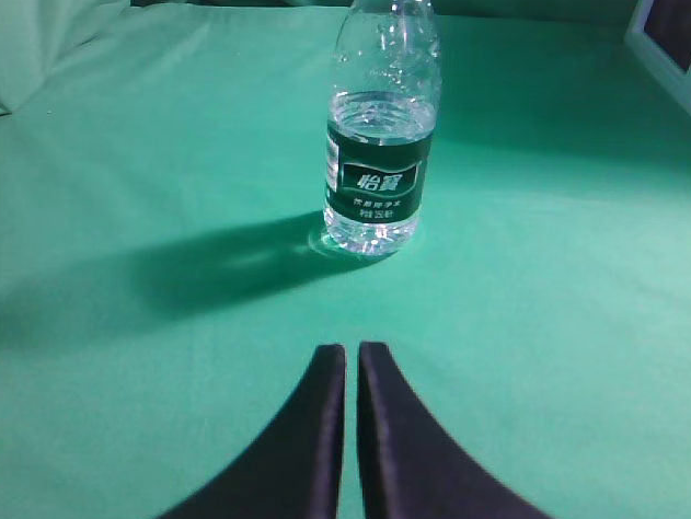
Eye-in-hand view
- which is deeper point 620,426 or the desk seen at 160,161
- The more distant is the desk seen at 160,161.
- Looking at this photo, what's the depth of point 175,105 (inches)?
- About 18.8 inches from the camera.
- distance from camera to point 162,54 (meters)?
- Roughly 0.560 meters.
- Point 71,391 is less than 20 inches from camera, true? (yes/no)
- Yes
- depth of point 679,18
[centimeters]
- Point 679,18 sits about 56.0 centimeters away.
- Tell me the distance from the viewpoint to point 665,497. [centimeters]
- Roughly 23.1 centimeters.
